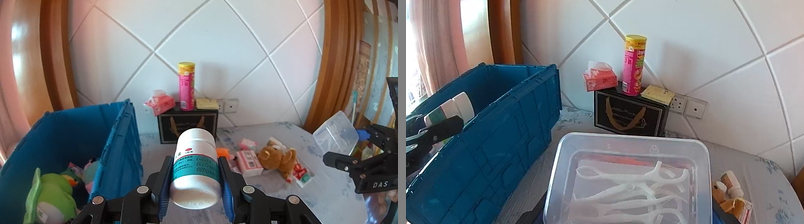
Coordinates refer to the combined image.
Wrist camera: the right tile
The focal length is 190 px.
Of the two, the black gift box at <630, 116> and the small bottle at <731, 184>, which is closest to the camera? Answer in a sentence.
The small bottle is closer.

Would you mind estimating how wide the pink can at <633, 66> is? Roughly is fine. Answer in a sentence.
I'd estimate 66 mm.

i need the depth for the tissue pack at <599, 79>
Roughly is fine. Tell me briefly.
657 mm.

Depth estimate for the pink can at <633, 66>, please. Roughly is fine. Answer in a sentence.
It's about 596 mm away.

